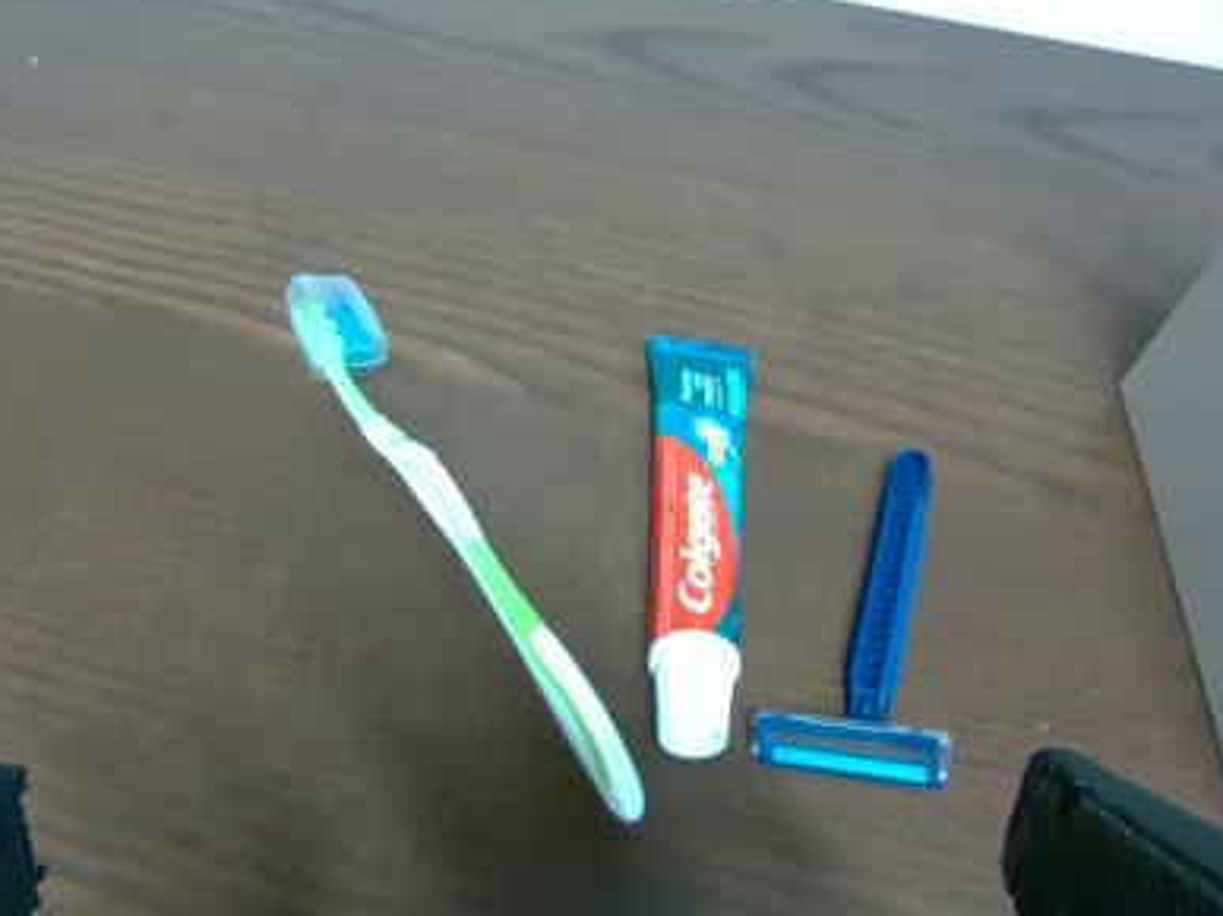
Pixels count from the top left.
The toothpaste tube near (699, 371) width? A rough figure will do.
Probably around 21 millimetres.
Depth reading at the toothbrush near (336, 320)? A rough figure will do.
Estimated at 318 millimetres.
